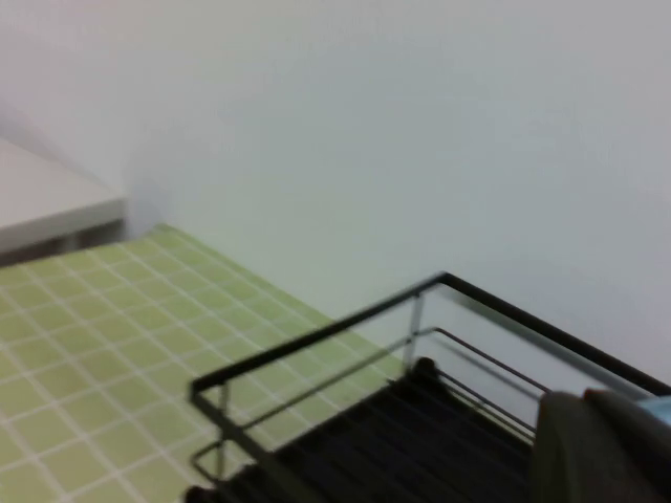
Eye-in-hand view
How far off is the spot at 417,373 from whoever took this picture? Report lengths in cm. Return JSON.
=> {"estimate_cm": 58.6}
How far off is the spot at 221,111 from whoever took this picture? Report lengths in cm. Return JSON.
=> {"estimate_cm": 71.0}
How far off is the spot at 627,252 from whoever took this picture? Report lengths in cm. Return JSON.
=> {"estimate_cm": 47.8}
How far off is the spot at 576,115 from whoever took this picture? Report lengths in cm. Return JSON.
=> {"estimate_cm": 46.4}
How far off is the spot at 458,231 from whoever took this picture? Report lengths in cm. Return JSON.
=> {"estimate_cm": 56.9}
